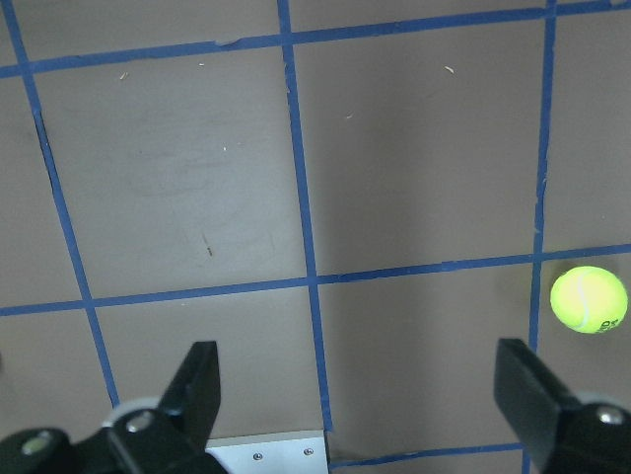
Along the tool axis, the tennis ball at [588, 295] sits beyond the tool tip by 280mm.
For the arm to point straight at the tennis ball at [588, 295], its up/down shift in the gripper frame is 77mm down.
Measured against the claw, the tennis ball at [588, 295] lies right.
